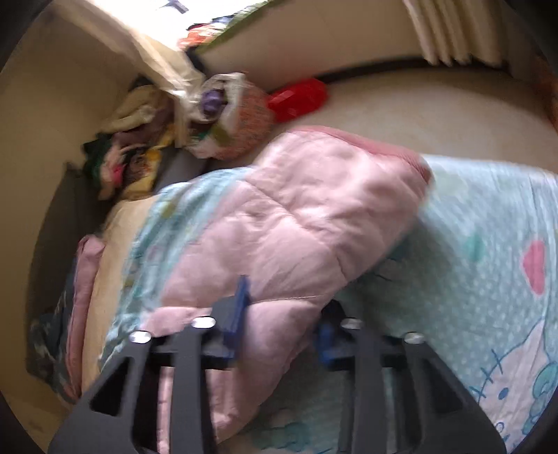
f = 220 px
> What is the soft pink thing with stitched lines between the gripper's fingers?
a piece of quilted fabric
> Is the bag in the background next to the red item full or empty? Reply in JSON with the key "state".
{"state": "full"}
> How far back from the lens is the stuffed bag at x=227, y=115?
Roughly 981 mm.
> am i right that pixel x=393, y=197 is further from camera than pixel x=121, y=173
No.
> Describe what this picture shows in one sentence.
A gripper is at a bunched-up pink quilted cloth on a light blue patterned sheet, with a pile of clothes and a stuffed bag in the background.
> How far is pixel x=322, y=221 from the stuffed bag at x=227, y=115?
Roughly 1099 mm.
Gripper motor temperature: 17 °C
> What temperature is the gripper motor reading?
17 °C
